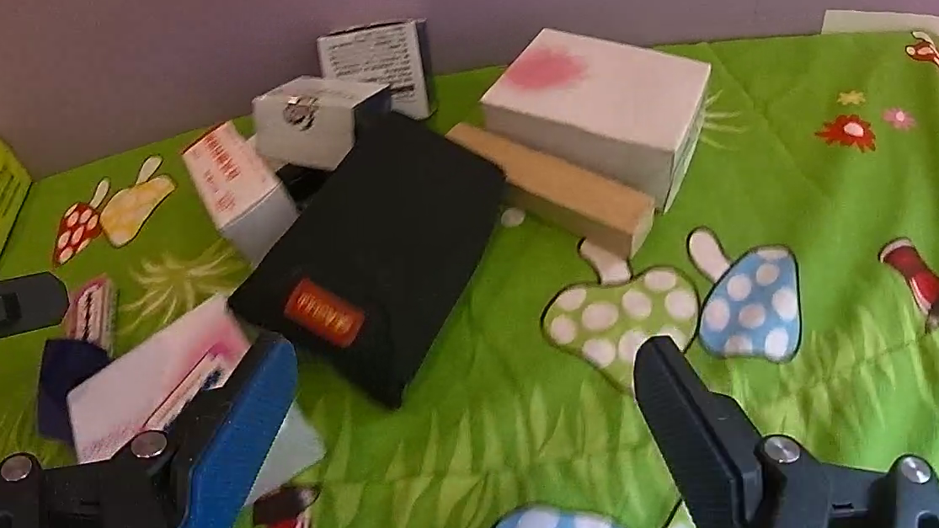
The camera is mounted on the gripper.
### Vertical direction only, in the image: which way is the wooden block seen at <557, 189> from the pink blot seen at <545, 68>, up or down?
Down

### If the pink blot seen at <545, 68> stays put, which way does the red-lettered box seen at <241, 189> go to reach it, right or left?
Right

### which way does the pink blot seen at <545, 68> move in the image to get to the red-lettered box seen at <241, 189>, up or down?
Down

